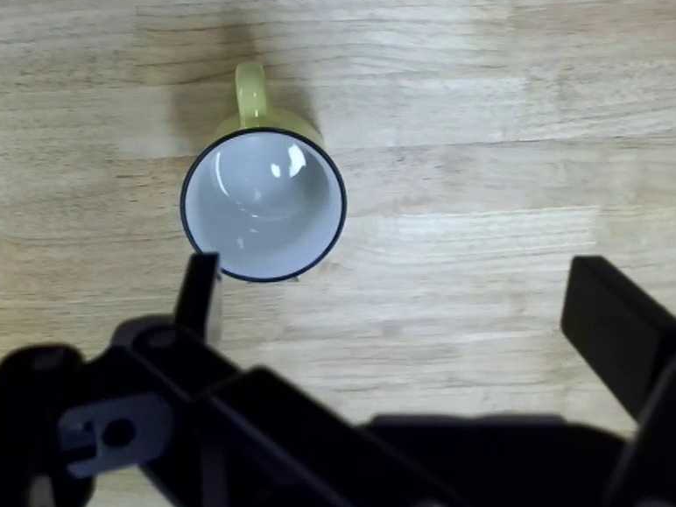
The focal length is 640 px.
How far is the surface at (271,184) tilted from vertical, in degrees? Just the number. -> 78
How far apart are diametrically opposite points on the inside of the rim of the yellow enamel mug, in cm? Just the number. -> 8.8
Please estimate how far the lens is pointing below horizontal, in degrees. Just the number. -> 64
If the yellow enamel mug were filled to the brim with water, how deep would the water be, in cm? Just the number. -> 8.2
